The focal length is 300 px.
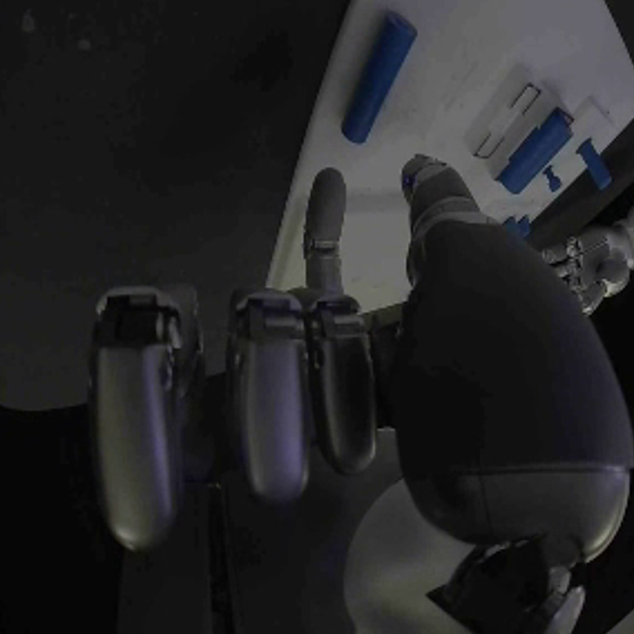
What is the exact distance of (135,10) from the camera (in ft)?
0.232

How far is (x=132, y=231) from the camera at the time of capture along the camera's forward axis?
0.158 m

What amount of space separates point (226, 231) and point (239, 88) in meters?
0.087

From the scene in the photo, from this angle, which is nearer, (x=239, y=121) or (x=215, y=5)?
(x=215, y=5)

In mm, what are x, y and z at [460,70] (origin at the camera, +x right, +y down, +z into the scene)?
(72, -102, 119)

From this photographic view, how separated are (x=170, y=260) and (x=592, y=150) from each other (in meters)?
0.377

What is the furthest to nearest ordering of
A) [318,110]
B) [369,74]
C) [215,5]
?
[318,110] → [369,74] → [215,5]

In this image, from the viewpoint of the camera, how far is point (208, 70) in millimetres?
99

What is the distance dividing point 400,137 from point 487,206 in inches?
6.62

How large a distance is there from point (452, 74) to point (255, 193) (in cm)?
12.1

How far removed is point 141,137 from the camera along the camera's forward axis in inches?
4.47

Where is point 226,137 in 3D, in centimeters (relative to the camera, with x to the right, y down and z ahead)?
(-4.5, -6.6, 12.9)

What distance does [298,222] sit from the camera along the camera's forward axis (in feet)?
0.612

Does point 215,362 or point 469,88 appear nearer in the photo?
point 469,88

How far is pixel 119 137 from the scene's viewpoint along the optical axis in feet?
0.358

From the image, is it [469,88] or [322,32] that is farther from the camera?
[469,88]

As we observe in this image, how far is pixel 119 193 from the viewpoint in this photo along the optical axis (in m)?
0.133

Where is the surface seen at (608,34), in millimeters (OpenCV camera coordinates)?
(194, -150, 98)

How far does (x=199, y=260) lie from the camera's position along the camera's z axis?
202 mm

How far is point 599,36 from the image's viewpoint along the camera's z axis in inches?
3.92

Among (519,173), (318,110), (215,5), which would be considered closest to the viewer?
(215,5)

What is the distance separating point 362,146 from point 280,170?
47mm
